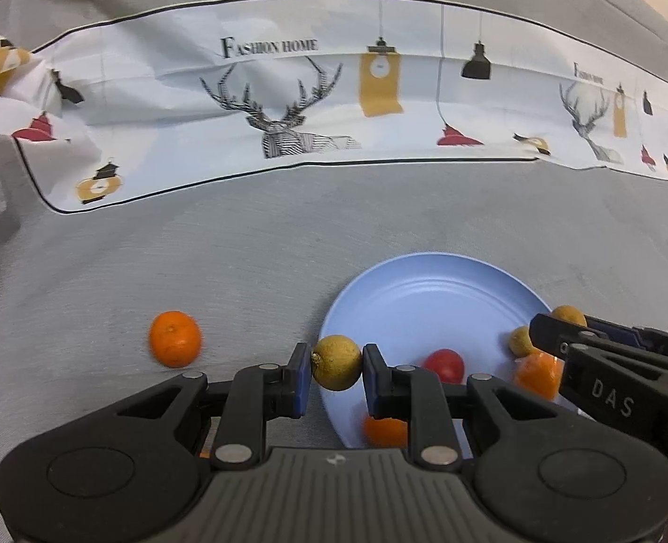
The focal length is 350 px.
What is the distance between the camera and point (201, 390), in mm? I'd say 87mm.
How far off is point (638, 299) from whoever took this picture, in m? The camera is 0.285m from point (638, 299).
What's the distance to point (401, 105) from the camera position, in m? 0.470m, roughly.
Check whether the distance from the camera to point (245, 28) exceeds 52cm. Nope
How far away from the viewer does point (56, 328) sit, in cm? Approximately 21.7cm.
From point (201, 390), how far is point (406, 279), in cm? About 21.1cm.
